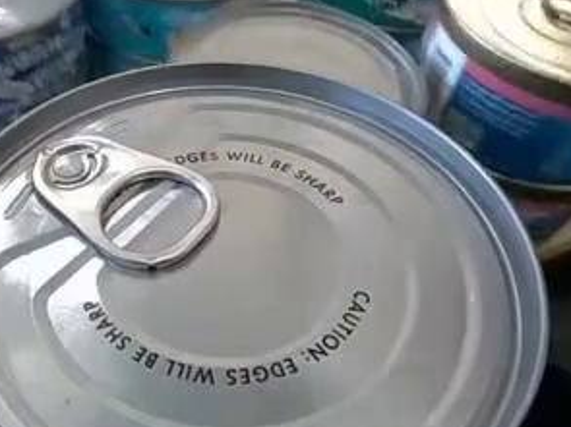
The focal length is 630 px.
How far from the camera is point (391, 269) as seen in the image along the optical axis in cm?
8.9

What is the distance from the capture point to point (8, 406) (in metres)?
0.069

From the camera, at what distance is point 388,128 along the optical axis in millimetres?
102

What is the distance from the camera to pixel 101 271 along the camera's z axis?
8.1cm

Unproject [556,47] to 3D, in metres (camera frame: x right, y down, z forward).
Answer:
(0.081, -0.051, 0.212)

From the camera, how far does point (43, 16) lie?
0.691 ft

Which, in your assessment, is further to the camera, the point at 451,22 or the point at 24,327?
the point at 451,22

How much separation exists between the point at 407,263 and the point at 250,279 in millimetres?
22

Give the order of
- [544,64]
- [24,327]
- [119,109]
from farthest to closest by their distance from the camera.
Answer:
[544,64] → [119,109] → [24,327]

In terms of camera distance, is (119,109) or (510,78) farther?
(510,78)

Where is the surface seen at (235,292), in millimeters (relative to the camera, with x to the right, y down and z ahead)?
(-7, 10, 83)

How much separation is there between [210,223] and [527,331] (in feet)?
0.138

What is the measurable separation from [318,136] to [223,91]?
0.018m

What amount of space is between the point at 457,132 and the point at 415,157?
134 mm

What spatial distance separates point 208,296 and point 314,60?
148mm

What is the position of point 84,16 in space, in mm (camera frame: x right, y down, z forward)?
(-81, -79, 242)

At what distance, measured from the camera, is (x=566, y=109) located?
0.205 metres

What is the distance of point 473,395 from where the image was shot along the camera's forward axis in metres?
0.078

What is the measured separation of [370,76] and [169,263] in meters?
0.147

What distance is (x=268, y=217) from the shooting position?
9.1 centimetres

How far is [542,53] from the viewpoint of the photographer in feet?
0.686

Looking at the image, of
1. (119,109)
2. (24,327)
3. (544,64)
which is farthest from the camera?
(544,64)
